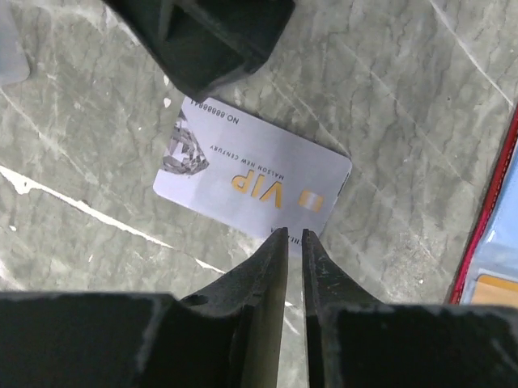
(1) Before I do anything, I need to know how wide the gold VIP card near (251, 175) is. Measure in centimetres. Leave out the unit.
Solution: 5.4
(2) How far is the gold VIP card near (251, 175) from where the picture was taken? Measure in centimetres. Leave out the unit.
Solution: 17.1
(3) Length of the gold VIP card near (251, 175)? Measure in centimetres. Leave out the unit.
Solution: 8.6
